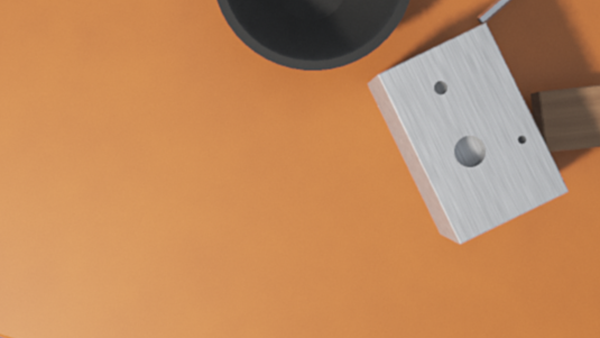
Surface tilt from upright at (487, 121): 90 degrees
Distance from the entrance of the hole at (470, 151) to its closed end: 1cm
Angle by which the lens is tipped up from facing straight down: 1 degree
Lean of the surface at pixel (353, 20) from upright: 42 degrees
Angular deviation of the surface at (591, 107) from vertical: 90 degrees
